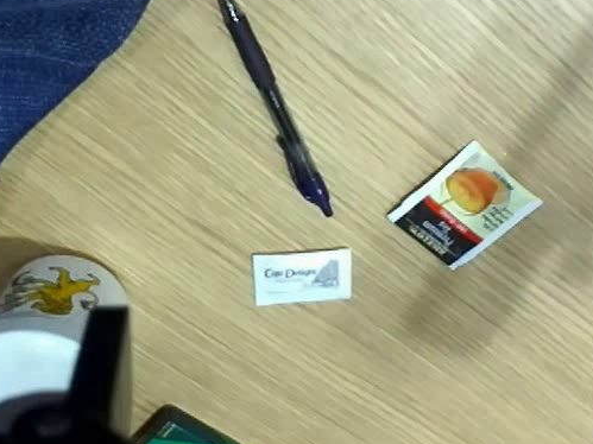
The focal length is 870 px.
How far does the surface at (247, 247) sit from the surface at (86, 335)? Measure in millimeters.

371 millimeters

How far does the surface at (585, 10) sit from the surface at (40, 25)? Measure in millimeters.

263 millimeters

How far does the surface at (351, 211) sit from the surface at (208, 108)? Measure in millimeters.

101 millimeters

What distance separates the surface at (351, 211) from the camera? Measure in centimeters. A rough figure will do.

50 centimeters

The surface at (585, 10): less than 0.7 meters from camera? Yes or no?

yes

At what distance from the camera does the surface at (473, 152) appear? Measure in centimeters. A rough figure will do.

48 centimeters

